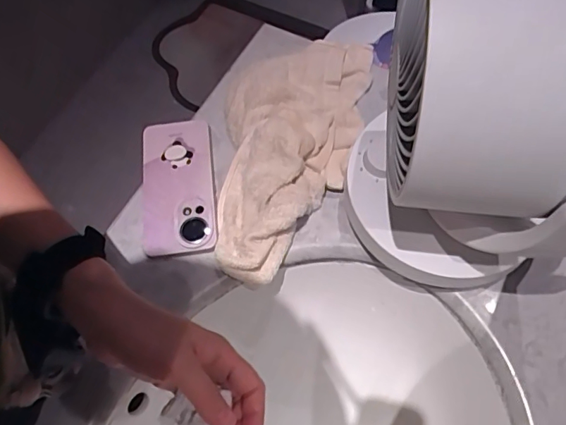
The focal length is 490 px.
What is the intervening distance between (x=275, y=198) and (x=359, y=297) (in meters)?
0.15

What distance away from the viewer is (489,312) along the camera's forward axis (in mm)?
469

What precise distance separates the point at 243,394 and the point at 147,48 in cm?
156.4

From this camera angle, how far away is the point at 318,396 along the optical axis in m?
0.57

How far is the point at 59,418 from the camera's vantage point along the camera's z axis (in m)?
0.44

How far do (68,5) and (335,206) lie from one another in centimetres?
160.3

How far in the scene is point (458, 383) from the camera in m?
0.53

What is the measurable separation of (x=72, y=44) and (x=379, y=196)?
165.6 cm

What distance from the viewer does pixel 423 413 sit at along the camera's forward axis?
0.56 meters

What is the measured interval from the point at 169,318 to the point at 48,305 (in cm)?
8.7

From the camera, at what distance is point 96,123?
1.84 metres

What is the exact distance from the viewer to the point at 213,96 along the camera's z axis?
1.953 ft

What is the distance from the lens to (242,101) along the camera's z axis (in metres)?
0.56

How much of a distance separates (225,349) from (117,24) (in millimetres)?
1622

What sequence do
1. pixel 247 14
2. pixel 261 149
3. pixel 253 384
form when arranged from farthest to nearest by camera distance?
pixel 247 14
pixel 261 149
pixel 253 384

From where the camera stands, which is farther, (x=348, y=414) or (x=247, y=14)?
(x=247, y=14)

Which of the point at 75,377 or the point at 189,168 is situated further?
the point at 189,168

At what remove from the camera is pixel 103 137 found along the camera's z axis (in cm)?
185.0

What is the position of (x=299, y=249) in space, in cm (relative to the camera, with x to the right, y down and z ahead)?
(1.7, 3.9, 51.5)

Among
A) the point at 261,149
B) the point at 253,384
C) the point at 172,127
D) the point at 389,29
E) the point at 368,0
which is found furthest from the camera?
the point at 368,0

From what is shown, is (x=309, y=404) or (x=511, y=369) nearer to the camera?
(x=511, y=369)

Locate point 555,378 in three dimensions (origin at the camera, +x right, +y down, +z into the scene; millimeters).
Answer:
(249, 151, 441)

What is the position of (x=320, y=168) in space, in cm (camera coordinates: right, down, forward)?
(4.1, -4.8, 52.6)
